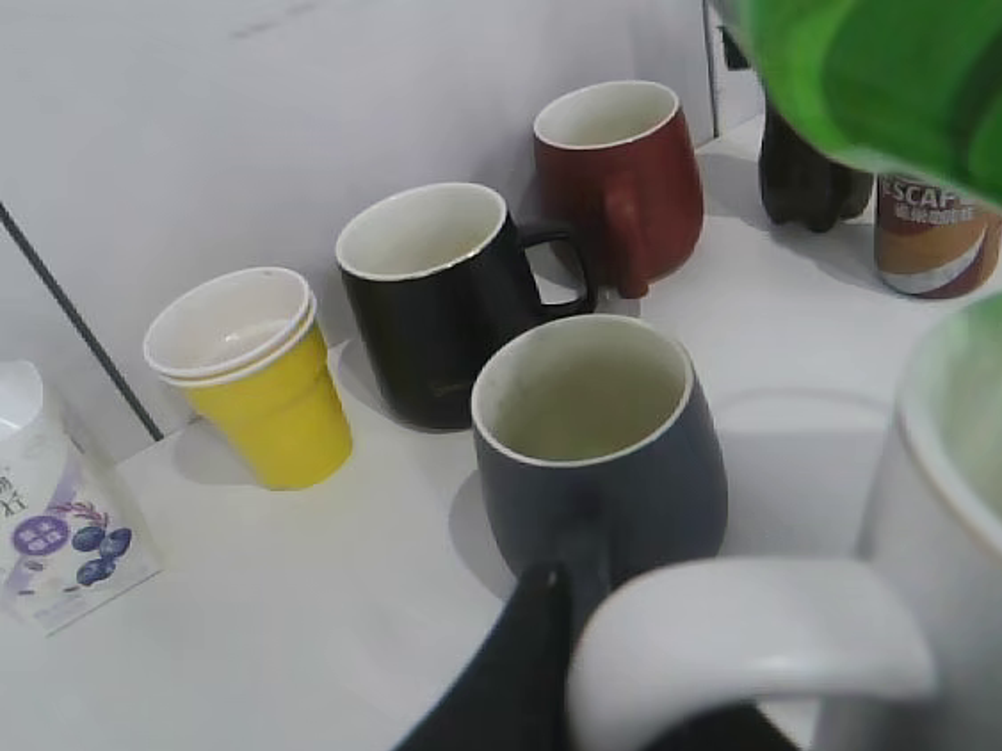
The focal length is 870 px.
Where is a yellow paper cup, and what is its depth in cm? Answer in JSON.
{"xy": [255, 372], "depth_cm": 35.8}
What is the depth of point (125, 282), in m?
0.419
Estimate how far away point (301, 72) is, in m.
0.423
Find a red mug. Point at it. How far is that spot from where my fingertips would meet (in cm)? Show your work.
Where the fingertips would meet: pixel (589, 655), depth: about 12.0 cm
Red mug: pixel (623, 178), depth: about 43.6 cm
Ahead = object depth - fingertip depth = 43.6 - 12.0 = 31.6 cm
Right of the fingertips: about 2.4 cm
Down from the fingertips: about -14.4 cm
Distance = sqrt(ahead^2 + right^2 + down^2) = sqrt(31.6^2 + 2.4^2 + (-14.4)^2) = 34.8 cm
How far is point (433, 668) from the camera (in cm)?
32.4
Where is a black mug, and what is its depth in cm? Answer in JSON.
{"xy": [436, 294], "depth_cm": 37.7}
